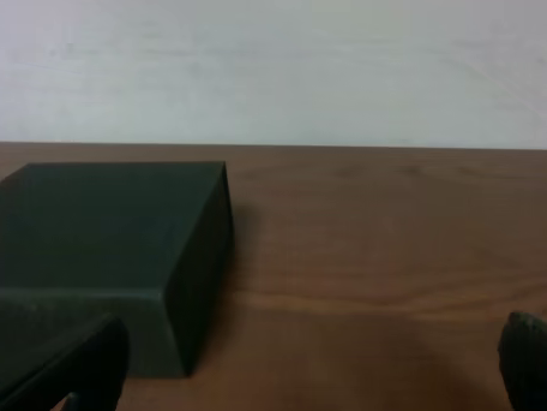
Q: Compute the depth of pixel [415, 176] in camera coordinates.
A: 511 mm.
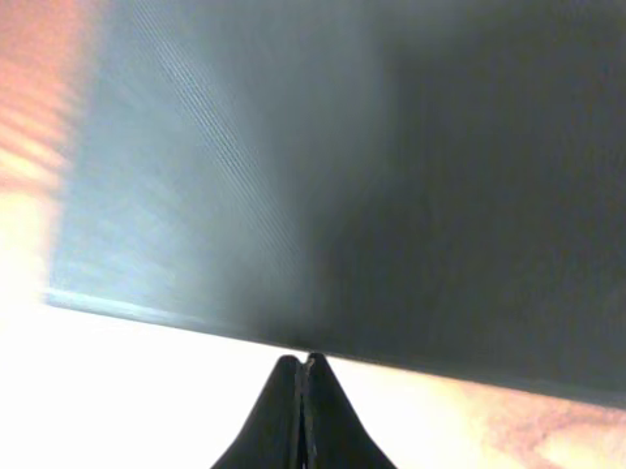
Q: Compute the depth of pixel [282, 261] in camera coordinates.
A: 189 mm.
